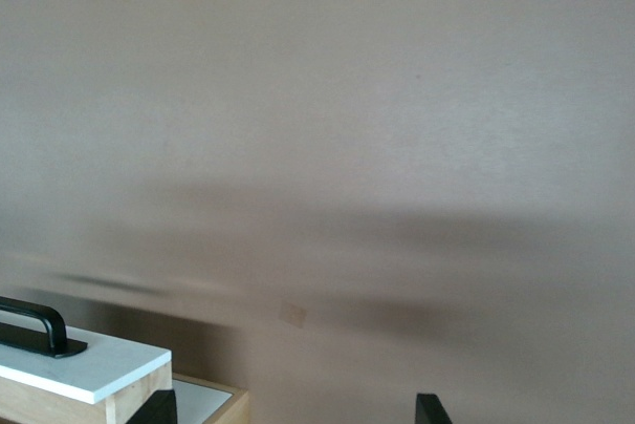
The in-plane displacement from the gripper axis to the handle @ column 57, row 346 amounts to 20.8 cm left and 3.5 cm down.
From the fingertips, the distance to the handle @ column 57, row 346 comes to 26.7 cm.
